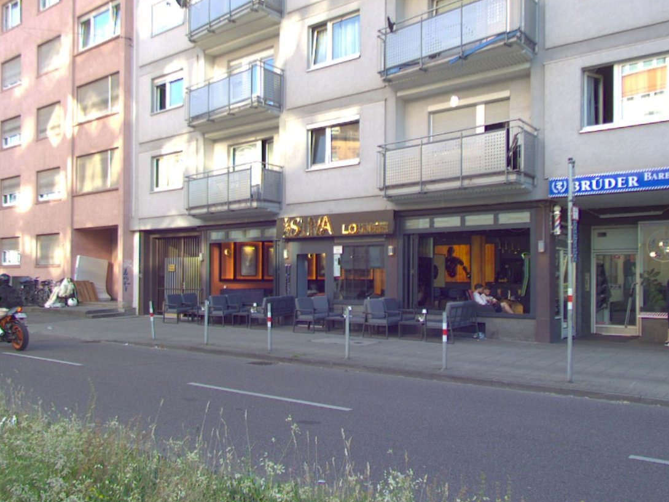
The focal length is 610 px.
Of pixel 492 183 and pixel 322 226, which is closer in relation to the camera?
pixel 492 183

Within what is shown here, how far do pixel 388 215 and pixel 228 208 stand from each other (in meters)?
5.17

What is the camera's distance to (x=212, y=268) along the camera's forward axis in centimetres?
2065

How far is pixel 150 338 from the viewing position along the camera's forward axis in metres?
15.7

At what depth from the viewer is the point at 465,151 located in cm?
1370

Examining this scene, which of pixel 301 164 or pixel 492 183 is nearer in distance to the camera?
pixel 492 183

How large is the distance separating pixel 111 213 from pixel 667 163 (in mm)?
18643

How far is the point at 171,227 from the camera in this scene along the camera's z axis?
21.3 m

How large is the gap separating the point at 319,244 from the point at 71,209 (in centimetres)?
1300

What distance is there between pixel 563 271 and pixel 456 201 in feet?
9.65

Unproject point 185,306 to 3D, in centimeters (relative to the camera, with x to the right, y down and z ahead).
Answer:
(-495, 180, 2007)

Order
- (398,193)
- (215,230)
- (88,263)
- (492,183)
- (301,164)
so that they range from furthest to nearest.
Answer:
(88,263) → (215,230) → (301,164) → (398,193) → (492,183)

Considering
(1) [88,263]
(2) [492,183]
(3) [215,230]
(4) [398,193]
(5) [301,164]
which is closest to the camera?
(2) [492,183]

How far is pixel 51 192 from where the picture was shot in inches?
1065

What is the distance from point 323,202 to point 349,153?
4.02 metres

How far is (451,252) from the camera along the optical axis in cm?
2201

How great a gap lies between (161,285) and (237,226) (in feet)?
17.5

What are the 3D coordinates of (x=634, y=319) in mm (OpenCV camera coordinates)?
(7800, 1739, 16501)

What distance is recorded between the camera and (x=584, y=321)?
15648 millimetres

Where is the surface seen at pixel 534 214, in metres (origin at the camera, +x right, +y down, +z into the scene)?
(4.46, -0.78, 14.11)

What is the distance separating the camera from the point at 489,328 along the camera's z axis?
14529mm

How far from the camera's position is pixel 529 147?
45.1 feet

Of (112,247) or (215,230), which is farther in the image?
(112,247)
